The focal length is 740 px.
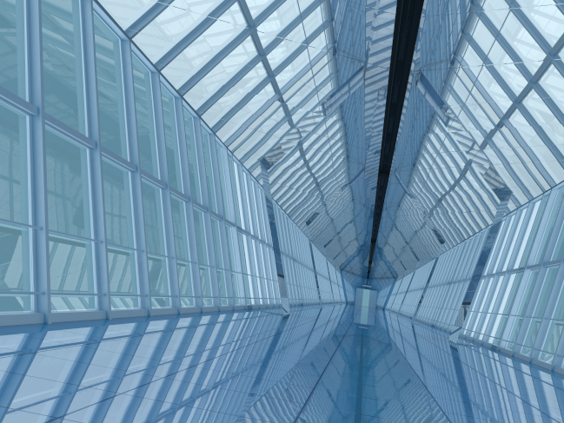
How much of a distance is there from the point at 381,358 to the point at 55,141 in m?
24.5

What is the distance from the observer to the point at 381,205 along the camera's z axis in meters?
24.8

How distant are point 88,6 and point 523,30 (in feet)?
20.8

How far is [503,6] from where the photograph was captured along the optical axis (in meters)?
7.29

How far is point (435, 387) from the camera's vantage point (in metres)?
8.17

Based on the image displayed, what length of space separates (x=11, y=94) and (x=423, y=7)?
4464 millimetres

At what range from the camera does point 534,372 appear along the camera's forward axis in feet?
45.5

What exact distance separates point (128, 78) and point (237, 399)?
8.53m

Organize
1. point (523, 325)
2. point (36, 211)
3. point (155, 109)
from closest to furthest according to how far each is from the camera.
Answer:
point (36, 211)
point (155, 109)
point (523, 325)

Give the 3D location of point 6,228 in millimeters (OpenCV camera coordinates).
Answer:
(-11668, 644, 31929)

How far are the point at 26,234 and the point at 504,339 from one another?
19.2 metres

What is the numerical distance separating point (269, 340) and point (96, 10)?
5620mm

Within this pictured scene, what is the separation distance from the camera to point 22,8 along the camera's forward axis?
3799 cm

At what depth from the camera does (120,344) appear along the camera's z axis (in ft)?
24.1

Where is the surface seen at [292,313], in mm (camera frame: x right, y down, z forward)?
(317, 3120, 25385)

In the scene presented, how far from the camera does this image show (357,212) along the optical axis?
91.0 ft

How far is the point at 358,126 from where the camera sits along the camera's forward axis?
13.4 m

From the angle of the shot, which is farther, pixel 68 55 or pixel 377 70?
pixel 68 55

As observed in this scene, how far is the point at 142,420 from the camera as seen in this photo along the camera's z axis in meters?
3.99

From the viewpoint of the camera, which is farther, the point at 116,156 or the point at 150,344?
the point at 116,156

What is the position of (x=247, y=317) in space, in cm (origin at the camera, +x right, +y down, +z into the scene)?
(-77, 220, 1709)

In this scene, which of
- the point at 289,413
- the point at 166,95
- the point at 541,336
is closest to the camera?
the point at 289,413
